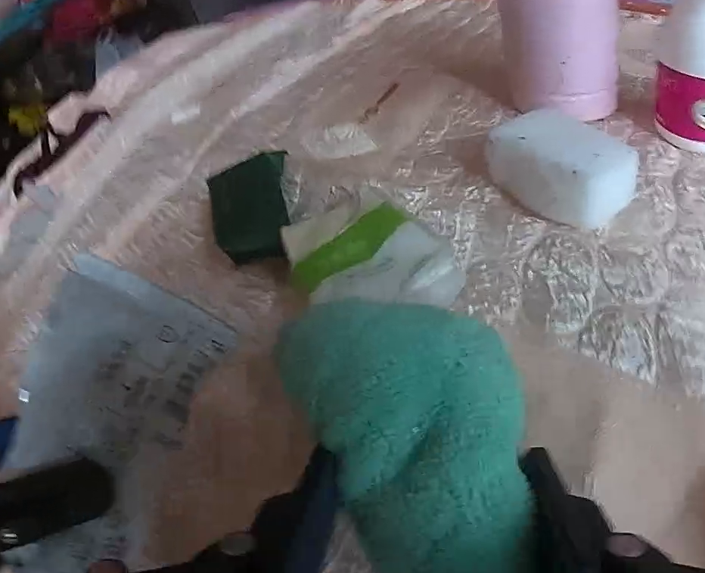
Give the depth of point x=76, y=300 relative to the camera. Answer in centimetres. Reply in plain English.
The range from the camera to point x=76, y=300 is 13.5 cm.

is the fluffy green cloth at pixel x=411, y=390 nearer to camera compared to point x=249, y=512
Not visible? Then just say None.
Yes.

